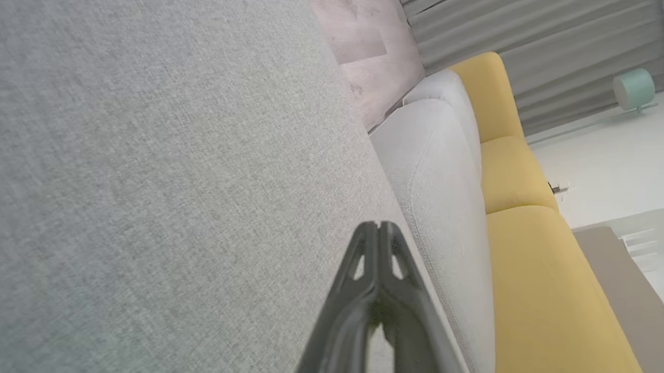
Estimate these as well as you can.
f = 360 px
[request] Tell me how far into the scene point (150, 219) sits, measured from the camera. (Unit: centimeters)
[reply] Roughly 14.4 cm from the viewpoint.
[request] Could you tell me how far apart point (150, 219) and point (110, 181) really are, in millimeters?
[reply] That's roughly 19 mm.
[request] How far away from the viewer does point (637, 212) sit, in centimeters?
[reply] Looks like 158.9 cm.
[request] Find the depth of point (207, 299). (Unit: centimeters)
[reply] Maybe 15.2 cm.
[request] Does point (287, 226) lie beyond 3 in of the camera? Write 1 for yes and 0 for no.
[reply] 1
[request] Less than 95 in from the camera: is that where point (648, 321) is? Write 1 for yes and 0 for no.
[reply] 1
